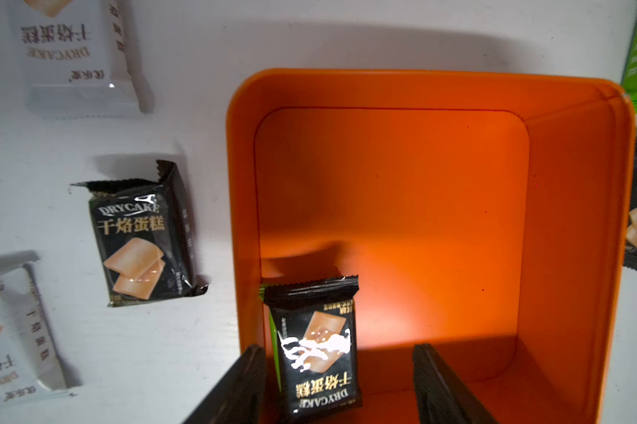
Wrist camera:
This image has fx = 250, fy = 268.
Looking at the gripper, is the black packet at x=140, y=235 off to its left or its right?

left

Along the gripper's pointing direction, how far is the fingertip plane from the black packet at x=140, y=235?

5.1 cm

